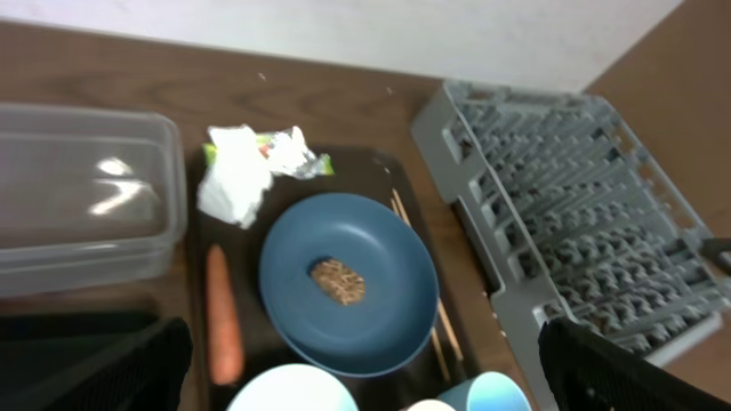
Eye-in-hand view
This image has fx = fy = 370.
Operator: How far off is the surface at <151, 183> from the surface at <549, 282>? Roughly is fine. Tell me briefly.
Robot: Looks like 464mm.
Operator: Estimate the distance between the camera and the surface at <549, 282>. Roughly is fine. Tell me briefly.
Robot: I'd estimate 441mm.
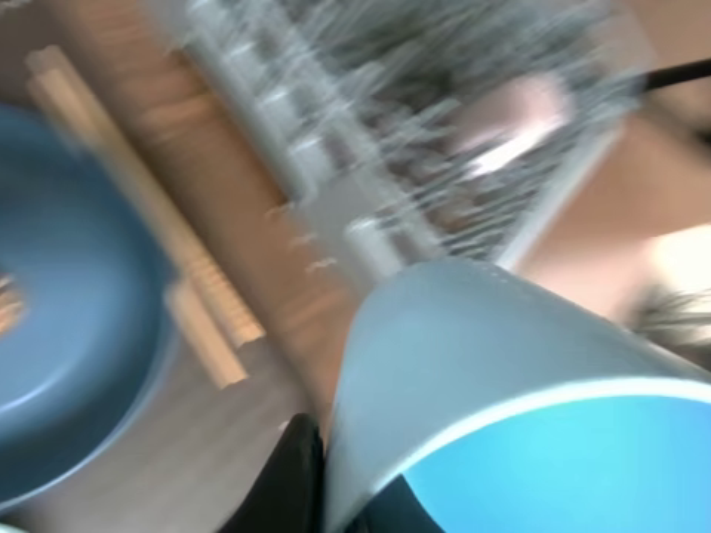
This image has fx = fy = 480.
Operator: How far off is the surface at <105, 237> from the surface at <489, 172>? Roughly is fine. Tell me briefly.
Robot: Looks like 374mm.
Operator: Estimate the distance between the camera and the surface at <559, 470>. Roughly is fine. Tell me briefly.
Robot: I'd estimate 120mm.
